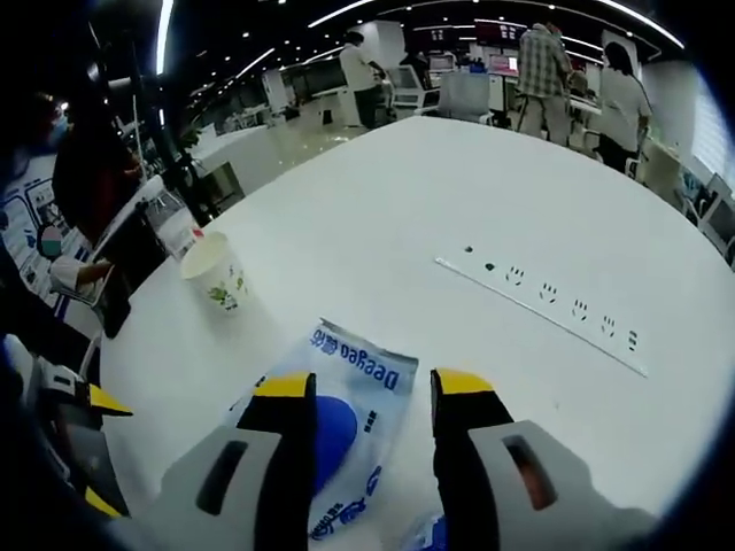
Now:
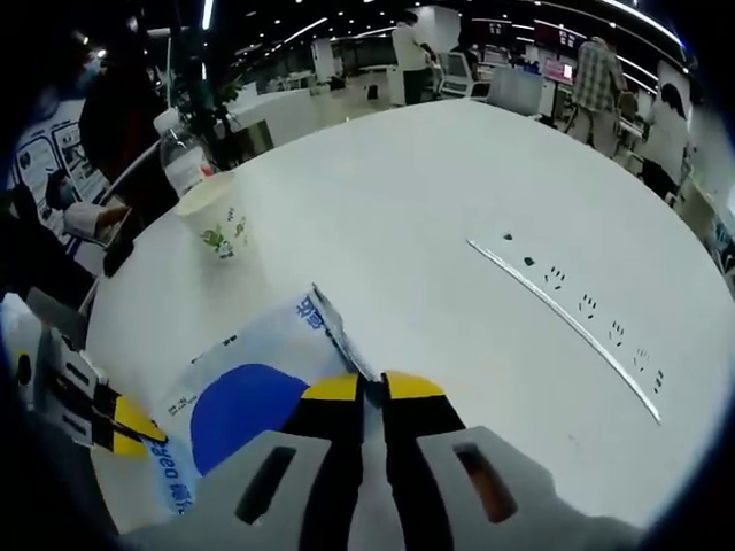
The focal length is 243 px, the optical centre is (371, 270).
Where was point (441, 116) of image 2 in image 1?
[397, 140]
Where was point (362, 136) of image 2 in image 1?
[327, 173]
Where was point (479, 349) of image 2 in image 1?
[458, 346]
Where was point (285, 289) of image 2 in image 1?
[294, 326]
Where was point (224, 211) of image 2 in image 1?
[226, 270]
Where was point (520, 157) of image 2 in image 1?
[474, 169]
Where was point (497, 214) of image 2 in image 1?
[458, 230]
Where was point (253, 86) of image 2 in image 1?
[211, 128]
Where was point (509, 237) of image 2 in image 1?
[469, 249]
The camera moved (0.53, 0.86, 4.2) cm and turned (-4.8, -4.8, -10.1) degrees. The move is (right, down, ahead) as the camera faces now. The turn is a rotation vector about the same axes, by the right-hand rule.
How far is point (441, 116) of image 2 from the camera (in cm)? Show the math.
In image 1: (397, 140)
Lens distortion: too large to triangulate
Depth by eye ≈ 48.3 cm
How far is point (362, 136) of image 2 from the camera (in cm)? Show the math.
In image 1: (327, 173)
Lens distortion: too large to triangulate
Depth by eye ≈ 41.9 cm
